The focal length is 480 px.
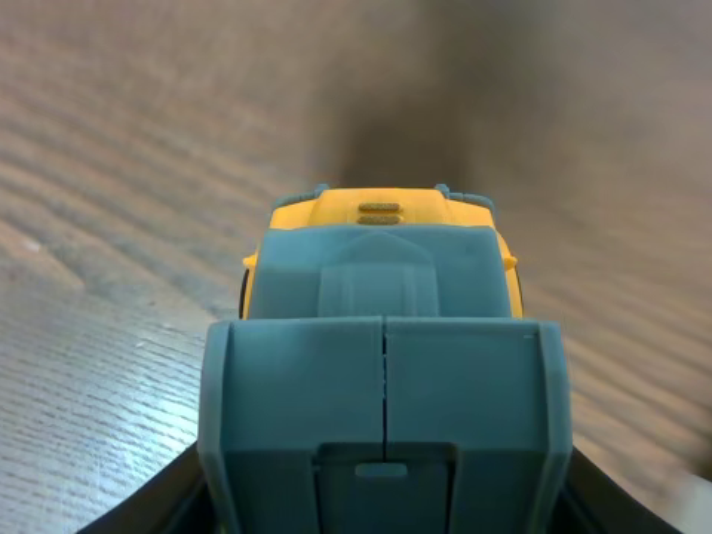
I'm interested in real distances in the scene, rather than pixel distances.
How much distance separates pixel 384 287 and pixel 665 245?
0.667 feet

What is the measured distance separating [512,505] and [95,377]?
0.18 metres

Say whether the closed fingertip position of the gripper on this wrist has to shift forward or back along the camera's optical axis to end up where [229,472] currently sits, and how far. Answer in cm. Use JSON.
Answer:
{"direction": "back", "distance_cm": 3.1}

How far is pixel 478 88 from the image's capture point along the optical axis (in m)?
0.21

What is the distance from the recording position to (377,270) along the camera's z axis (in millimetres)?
75

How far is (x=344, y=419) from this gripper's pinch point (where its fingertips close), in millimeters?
37

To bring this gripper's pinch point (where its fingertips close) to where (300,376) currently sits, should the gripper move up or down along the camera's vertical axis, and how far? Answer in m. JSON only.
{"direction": "up", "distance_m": 0.020}

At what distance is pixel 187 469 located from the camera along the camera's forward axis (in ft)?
0.23

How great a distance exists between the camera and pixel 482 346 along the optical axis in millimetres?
63

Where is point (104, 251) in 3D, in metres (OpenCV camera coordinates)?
(-0.100, -0.006, 0.195)

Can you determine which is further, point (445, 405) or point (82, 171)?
point (82, 171)

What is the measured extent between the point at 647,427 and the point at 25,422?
0.27 metres

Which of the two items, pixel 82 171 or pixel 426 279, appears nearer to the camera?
pixel 426 279

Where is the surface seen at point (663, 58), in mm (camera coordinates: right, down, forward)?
(143, -96, 216)

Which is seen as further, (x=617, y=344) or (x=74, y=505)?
(x=617, y=344)

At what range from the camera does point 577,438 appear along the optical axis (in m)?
0.22

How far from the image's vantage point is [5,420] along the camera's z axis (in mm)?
194

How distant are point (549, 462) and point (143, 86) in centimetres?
19.8

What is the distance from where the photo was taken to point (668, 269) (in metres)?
0.22

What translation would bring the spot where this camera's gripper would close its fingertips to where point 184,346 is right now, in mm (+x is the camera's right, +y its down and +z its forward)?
(-73, -1, 105)

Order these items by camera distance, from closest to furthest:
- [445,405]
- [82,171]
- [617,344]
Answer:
[445,405] < [82,171] < [617,344]

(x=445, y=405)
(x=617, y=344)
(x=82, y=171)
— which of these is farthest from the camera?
(x=617, y=344)

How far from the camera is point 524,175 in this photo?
0.21 m

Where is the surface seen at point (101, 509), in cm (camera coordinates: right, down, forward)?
(-10.4, 9.9, 19.9)

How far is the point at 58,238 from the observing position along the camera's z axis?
19.3 centimetres

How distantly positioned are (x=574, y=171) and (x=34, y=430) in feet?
0.83

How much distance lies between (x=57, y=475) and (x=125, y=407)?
0.04 meters
